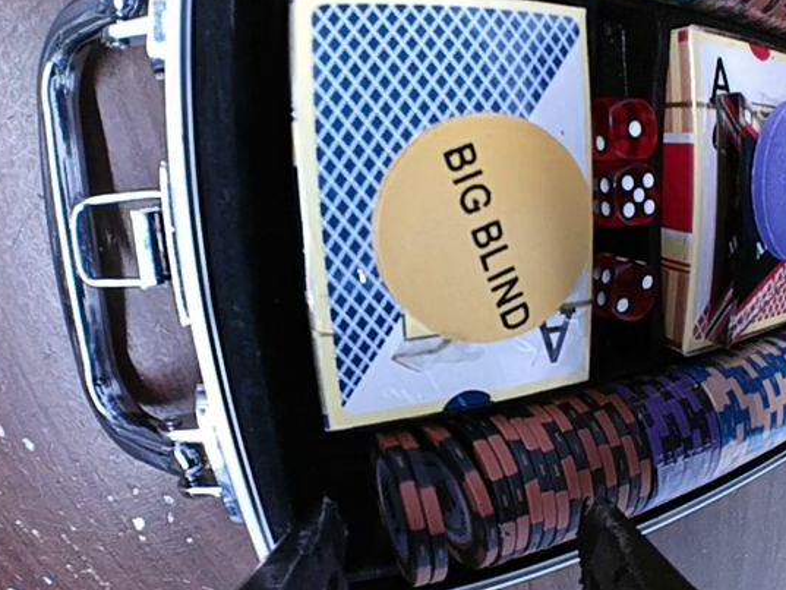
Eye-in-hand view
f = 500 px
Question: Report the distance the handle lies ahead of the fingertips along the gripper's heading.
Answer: Around 2 cm.

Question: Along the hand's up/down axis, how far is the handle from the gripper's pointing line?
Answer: Up by 10 cm.

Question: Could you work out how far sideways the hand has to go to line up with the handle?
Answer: Left by 7 cm.

